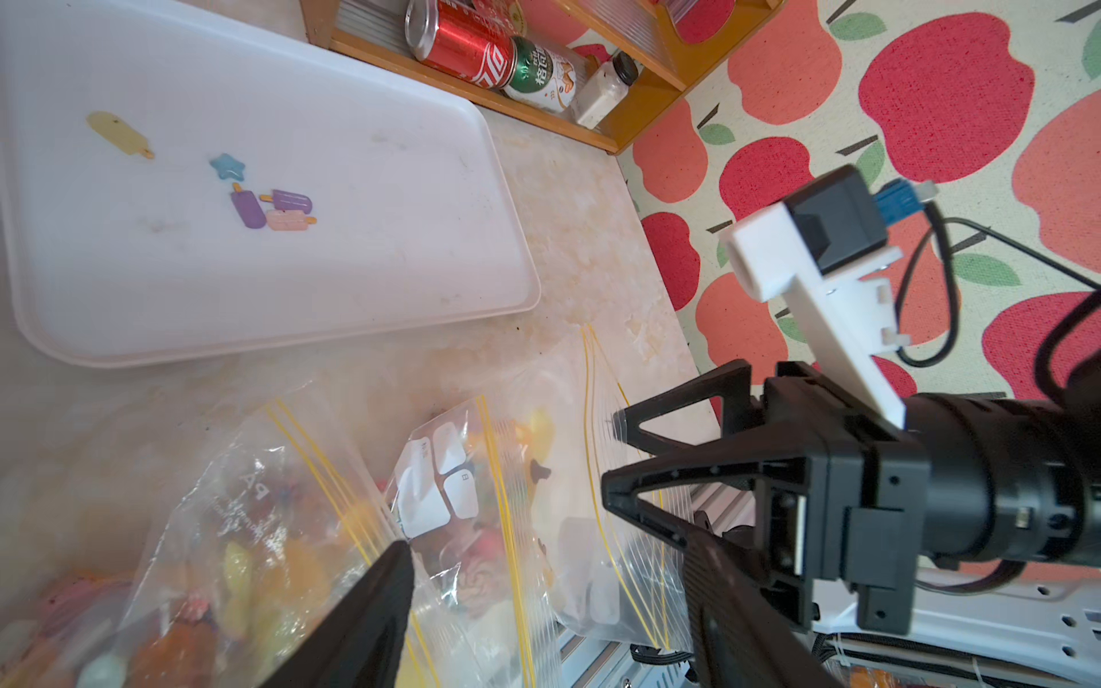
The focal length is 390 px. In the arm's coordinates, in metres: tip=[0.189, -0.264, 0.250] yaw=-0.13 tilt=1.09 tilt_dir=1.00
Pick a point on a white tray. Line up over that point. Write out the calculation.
White tray: pixel (147, 278)
Where the gripper would land: (319, 549)
Gap right in the picture ≈ -0.135 m
Gap up in the picture ≈ 0.145 m
Picture right, in the arm's axes = (cos(yaw), sin(yaw)) = (cos(-0.13), sin(-0.13)) = (0.992, -0.130)
Picture up, in the arm's axes = (-sin(yaw), cos(yaw)) = (0.130, 0.992)
Move = gap right * picture right + gap up * picture up = -0.135 * (0.992, -0.130) + 0.145 * (0.130, 0.992) = (-0.115, 0.161) m
New position = tip + move = (0.189, -0.264) + (-0.115, 0.161) = (0.074, -0.103) m
Length of the move = sqrt((-0.115)^2 + 0.161^2) = 0.198 m
Already lined up (within 0.02 m)? 0.198 >= 0.02, so no
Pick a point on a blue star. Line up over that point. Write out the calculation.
Blue star: pixel (231, 168)
Where the gripper would land: (319, 549)
Gap right in the picture ≈ -0.121 m
Gap up in the picture ≈ 0.244 m
Picture right, in the arm's axes = (cos(yaw), sin(yaw)) = (cos(-0.13), sin(-0.13)) = (0.992, -0.130)
Picture up, in the arm's axes = (-sin(yaw), cos(yaw)) = (0.130, 0.992)
Move = gap right * picture right + gap up * picture up = -0.121 * (0.992, -0.130) + 0.244 * (0.130, 0.992) = (-0.088, 0.258) m
New position = tip + move = (0.189, -0.264) + (-0.088, 0.258) = (0.101, -0.006) m
Length of the move = sqrt((-0.088)^2 + 0.258^2) = 0.273 m
Already lined up (within 0.02 m)? 0.273 >= 0.02, so no
